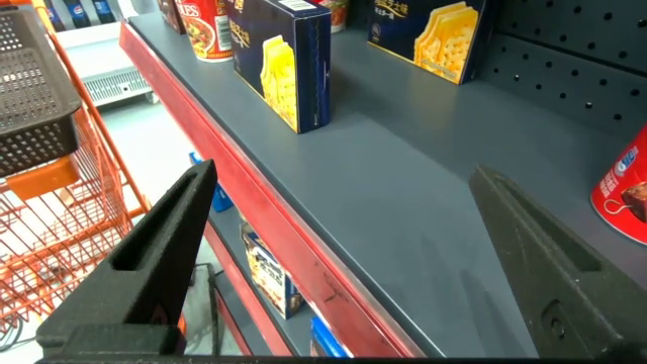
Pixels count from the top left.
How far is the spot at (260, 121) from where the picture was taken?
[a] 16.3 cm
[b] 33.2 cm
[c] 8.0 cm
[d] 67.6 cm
b
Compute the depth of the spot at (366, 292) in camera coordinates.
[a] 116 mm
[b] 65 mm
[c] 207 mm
c
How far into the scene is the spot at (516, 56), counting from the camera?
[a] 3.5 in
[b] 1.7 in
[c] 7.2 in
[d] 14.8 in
d
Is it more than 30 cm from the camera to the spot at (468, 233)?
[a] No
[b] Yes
a
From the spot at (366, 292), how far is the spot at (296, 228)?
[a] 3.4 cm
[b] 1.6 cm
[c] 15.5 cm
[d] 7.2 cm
d
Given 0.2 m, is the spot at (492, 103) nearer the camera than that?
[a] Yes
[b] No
b
